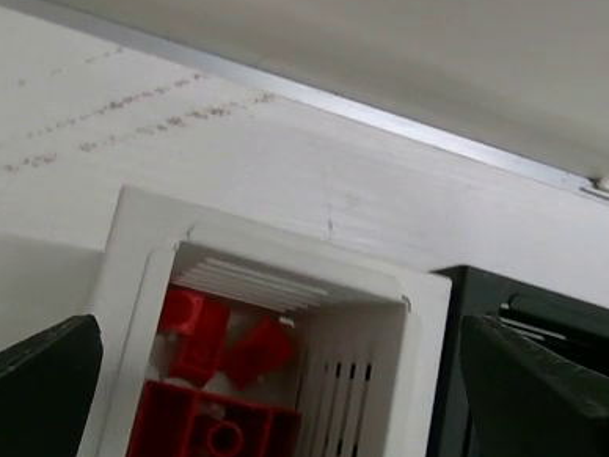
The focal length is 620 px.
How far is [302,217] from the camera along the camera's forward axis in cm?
32.5

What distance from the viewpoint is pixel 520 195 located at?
382 mm

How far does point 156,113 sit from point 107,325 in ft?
0.558

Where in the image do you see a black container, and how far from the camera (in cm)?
[570,324], 21.6 cm

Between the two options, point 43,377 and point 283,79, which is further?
point 283,79

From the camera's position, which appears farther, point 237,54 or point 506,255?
point 506,255

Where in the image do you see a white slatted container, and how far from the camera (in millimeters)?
[280, 241], 183 millimeters

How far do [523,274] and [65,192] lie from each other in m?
0.262

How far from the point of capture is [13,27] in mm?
290

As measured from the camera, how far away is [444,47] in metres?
0.318

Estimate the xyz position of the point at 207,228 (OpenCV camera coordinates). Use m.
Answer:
(-0.028, 0.000, 0.175)

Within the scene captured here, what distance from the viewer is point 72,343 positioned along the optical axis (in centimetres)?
13.1

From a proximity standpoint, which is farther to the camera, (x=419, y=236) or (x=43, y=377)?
(x=419, y=236)

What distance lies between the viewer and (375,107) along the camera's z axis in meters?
0.362

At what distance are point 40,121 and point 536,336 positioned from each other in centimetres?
23.5

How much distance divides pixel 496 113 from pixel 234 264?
243mm

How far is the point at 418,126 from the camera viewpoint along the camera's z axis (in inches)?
14.59

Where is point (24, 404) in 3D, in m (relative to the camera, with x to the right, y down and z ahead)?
(-0.050, 0.032, 0.108)

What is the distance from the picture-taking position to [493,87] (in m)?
0.347
